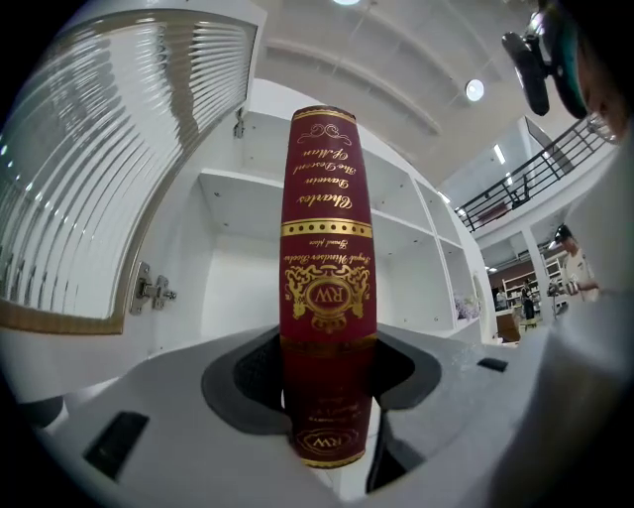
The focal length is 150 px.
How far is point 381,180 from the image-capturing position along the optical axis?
0.589 m

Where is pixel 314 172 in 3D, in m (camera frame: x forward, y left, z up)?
(0.085, 0.002, 0.050)

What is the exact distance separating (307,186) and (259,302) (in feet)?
1.281

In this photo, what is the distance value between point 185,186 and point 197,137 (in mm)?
87

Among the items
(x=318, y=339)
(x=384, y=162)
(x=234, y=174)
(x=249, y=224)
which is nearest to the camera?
(x=318, y=339)

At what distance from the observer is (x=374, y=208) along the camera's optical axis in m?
0.723

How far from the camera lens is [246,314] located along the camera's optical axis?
0.369 metres

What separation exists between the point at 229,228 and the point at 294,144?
0.393 metres

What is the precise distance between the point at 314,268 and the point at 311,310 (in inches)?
0.84

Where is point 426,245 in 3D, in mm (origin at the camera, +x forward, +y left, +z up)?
(463, -382, 28)

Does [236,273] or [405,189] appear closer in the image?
[236,273]

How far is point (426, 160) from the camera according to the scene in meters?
2.513

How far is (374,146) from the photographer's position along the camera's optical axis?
1.148 metres

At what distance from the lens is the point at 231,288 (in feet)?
1.239

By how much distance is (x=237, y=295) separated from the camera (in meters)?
0.377

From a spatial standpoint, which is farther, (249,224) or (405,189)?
(405,189)

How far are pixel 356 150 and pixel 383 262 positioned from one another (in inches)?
23.51

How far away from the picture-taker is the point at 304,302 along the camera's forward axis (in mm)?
74

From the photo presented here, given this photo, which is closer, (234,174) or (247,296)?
(234,174)

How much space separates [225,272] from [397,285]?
0.616 m

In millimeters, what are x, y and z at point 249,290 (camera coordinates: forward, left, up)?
(395, 196, -104)

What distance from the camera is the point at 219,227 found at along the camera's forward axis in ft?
1.294

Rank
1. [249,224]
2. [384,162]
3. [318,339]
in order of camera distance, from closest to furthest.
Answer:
[318,339] → [249,224] → [384,162]
